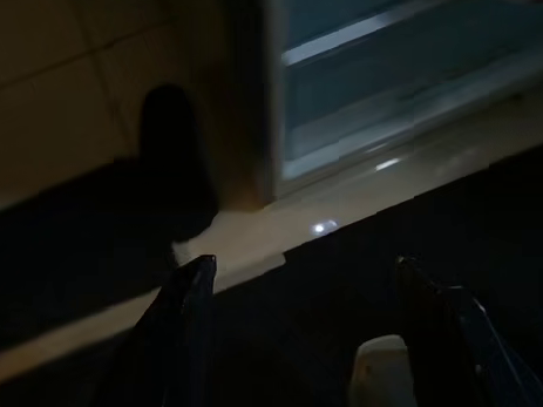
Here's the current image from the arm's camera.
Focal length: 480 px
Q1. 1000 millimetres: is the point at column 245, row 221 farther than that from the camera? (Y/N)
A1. N

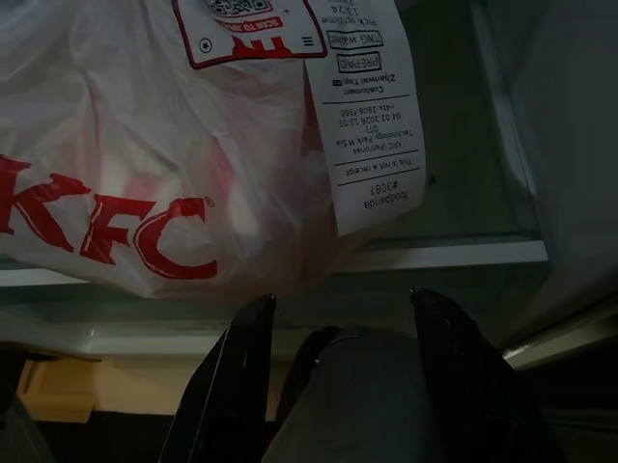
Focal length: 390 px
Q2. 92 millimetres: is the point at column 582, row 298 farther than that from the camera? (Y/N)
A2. Y

